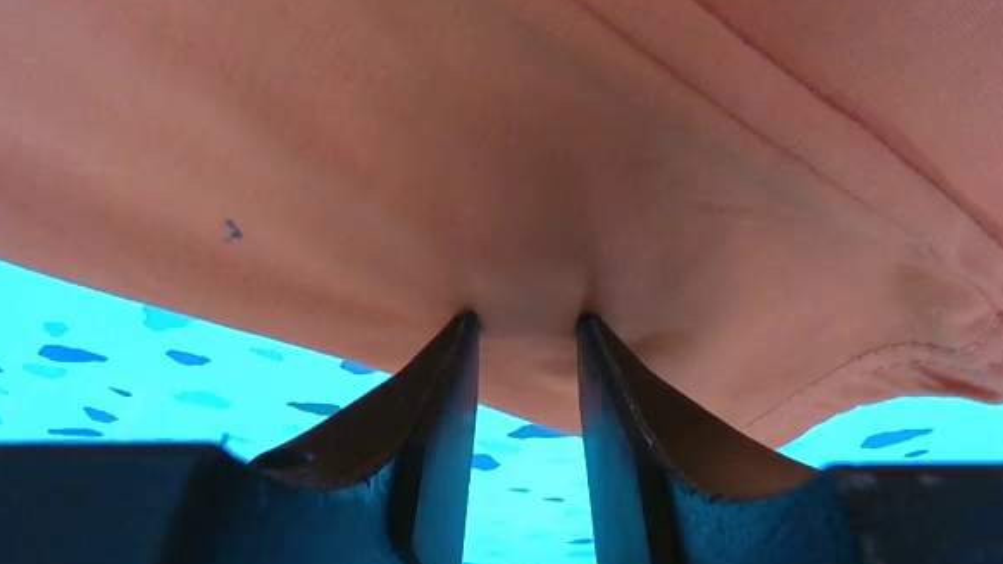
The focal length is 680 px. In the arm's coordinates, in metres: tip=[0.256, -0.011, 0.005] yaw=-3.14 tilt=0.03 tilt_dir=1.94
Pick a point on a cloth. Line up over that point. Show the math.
Cloth: at (486, 76)
Where the gripper would land: (526, 323)
Offset right in the image ≈ -0.005 m
Offset up in the image ≈ 0.067 m
Image right, in the arm's axes = (cos(yaw), sin(yaw)) = (cos(-3.14), sin(-3.14)) = (-1.000, -0.002)
Image up, in the arm's axes = (-sin(yaw), cos(yaw)) = (0.002, -1.000)
Move = offset right × image right + offset up × image up = -0.005 × (-1.000, -0.002) + 0.067 × (0.002, -1.000) = (0.005, -0.067) m
New position = tip + move = (0.256, -0.011) + (0.005, -0.067) = (0.261, -0.078) m
Length of the move = √(0.005² + (-0.067)²) = 0.067 m
Lined up before the move (within 0.02 m)? 0.067 ≥ 0.02, so no
